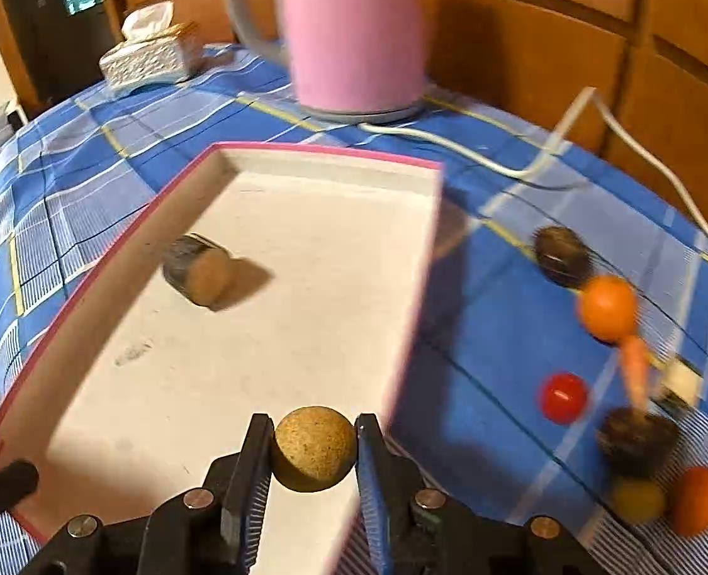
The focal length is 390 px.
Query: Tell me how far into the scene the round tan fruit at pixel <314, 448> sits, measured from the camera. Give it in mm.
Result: 99
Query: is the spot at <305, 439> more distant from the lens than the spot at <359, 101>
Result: No.
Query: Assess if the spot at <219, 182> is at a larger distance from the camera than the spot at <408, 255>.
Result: Yes.
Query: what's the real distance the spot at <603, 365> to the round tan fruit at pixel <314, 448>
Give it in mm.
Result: 191
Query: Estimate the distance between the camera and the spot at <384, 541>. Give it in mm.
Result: 64
